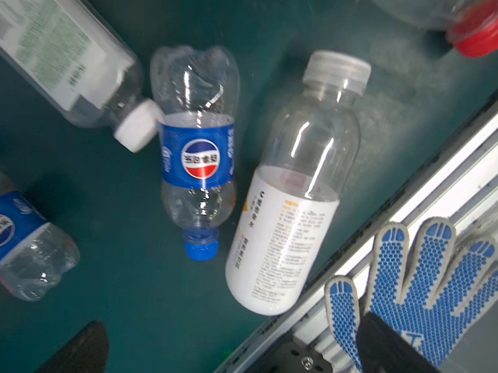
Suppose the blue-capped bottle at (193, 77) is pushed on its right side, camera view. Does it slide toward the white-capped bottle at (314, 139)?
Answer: no
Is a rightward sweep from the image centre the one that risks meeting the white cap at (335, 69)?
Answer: yes
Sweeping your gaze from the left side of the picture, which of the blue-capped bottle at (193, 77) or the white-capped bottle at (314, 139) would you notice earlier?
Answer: the blue-capped bottle
